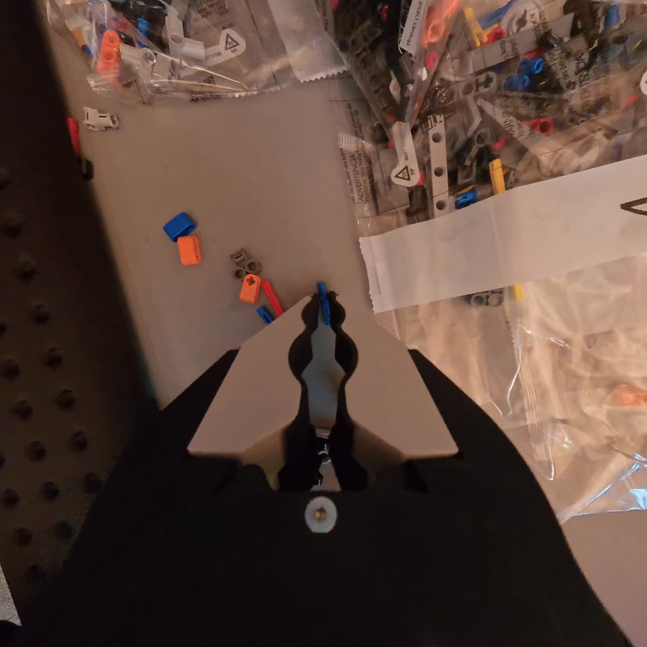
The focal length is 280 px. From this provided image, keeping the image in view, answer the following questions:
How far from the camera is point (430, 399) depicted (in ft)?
0.252

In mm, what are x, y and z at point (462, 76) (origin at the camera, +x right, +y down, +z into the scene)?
(66, -117, 131)

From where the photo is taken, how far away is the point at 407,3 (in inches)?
4.44

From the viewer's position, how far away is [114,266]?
0.509 ft

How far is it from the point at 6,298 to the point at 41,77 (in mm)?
111

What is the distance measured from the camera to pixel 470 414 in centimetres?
7.3

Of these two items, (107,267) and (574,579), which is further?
(107,267)

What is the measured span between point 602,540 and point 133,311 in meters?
0.300

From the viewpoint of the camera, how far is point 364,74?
0.130 m

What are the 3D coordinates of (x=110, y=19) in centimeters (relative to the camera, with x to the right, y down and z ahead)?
(-10.9, -15.5, 14.1)

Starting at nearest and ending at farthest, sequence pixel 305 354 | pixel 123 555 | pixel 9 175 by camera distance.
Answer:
pixel 123 555
pixel 305 354
pixel 9 175

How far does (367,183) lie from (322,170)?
2.5 centimetres

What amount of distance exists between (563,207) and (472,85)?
71 millimetres

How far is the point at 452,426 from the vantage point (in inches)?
2.74

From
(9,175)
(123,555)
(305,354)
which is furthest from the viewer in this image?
(9,175)

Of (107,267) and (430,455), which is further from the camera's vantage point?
(107,267)

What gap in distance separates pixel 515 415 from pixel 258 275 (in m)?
0.161

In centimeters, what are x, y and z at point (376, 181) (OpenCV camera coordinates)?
(2.8, -7.6, 14.8)

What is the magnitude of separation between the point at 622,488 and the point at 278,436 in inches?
6.57

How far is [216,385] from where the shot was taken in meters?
0.081

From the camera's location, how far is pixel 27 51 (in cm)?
13.5

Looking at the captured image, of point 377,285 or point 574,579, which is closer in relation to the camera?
point 574,579

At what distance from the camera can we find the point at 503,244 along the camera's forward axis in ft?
0.410
